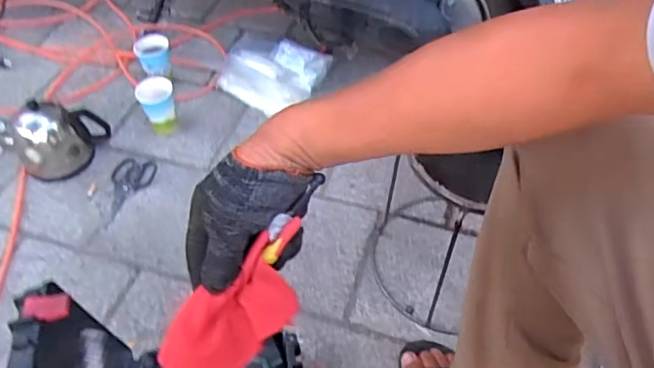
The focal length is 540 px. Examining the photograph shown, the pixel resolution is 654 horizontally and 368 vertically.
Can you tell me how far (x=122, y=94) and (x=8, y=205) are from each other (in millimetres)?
373

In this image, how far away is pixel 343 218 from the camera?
3.367 ft

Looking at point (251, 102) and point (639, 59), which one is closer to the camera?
point (639, 59)

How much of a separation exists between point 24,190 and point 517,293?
37.84 inches

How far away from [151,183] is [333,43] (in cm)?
48.6

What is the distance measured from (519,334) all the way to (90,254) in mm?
761

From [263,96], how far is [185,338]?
84.4cm

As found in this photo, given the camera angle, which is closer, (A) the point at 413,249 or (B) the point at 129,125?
(A) the point at 413,249

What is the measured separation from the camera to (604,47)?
32.9 centimetres

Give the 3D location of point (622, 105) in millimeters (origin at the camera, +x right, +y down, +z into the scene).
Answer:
(194, -51, 351)

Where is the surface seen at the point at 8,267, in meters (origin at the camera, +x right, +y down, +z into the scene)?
(-0.576, 0.150, 0.967)

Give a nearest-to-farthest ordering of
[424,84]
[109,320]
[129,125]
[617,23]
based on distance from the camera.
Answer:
[617,23] < [424,84] < [109,320] < [129,125]

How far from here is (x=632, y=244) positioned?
41.9cm

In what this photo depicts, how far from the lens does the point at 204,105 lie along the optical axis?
1.24 m

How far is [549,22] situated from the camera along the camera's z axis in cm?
34.1

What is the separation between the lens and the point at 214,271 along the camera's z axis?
425mm

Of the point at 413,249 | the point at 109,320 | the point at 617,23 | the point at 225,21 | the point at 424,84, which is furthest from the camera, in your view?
the point at 225,21

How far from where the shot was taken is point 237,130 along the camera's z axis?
3.894 feet

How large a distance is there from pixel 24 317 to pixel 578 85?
1.835ft

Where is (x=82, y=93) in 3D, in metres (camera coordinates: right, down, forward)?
(-0.570, -0.211, 1.248)

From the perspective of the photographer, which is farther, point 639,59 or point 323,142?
point 323,142

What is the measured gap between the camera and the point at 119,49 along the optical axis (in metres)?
1.32

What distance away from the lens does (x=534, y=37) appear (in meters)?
0.35
